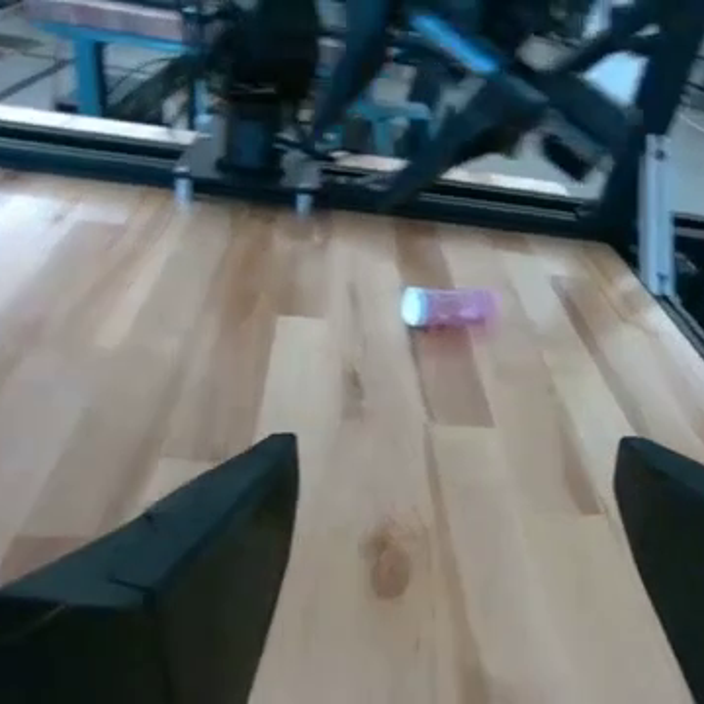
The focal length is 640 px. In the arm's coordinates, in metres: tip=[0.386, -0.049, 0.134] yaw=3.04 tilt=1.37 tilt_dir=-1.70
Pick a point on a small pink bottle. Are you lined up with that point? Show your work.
Small pink bottle: pixel (450, 309)
Spot straight below the gripper: below the picture
Offset right in the picture ≈ 0.033 m
Offset up in the picture ≈ 0.314 m
Picture right, in the arm's axes = (cos(yaw), sin(yaw)) = (cos(3.04), sin(3.04)) = (-0.995, 0.101)
Picture up, in the arm's axes = (-sin(yaw), cos(yaw)) = (-0.101, -0.995)
Move = offset right × picture right + offset up × picture up = 0.033 × (-0.995, 0.101) + 0.314 × (-0.101, -0.995) = (-0.065, -0.309) m
Goal = tip + move = (0.386, -0.049) + (-0.065, -0.309) = (0.321, -0.358) m
Length of the move = √((-0.065)² + (-0.309)²) = 0.316 m
Lined up (within 0.02 m)? 0.316 ≥ 0.02, so no
